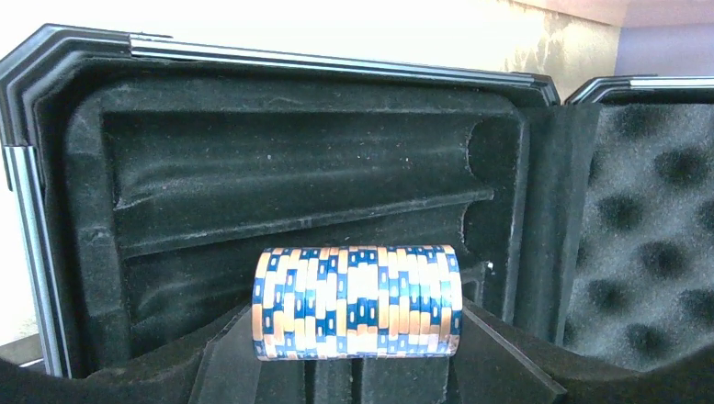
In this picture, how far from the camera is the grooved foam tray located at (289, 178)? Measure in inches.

6.6 in

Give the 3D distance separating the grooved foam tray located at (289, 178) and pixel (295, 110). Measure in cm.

3.6 cm

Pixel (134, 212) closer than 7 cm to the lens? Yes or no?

No

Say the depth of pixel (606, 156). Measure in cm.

20.2 cm

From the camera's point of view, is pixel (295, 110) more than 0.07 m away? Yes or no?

Yes

